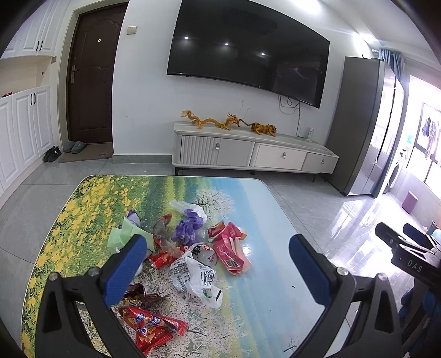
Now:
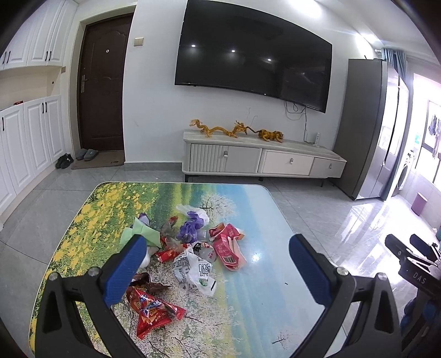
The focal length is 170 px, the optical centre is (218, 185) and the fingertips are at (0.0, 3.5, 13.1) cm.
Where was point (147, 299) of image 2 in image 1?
[144, 318]
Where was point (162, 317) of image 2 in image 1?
[161, 333]
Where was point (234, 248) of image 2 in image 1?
[237, 249]
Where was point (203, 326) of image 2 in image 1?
[209, 339]
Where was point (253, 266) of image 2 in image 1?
[257, 270]
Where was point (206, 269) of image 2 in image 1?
[209, 277]
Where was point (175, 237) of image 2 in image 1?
[169, 238]
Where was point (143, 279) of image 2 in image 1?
[137, 291]
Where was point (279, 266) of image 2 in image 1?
[282, 268]
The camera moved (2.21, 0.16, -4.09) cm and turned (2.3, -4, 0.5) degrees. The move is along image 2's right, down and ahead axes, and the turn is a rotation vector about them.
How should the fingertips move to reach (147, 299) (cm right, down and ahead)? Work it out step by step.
Match in image 1: (144, 318)
Lens distortion: too large to triangulate
Estimated depth ≈ 16.9 cm
Right of the camera ≈ -9.2 cm
Down from the camera ≈ 14.7 cm
Offset = (right, down, depth) − fingertips = (-9.2, 14.7, 16.9) − (0.0, 3.5, 13.1) = (-9.2, 11.2, 3.8) cm
If I closed now, would that point be between the fingertips? no
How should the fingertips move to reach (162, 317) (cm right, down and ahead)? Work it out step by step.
Match in image 1: (161, 333)
Lens distortion: too large to triangulate
Estimated depth ≈ 18.3 cm
Right of the camera ≈ -8.2 cm
Down from the camera ≈ 19.3 cm
Offset = (right, down, depth) − fingertips = (-8.2, 19.3, 18.3) − (0.0, 3.5, 13.1) = (-8.2, 15.8, 5.2) cm
If I closed now, would that point be between the fingertips? no
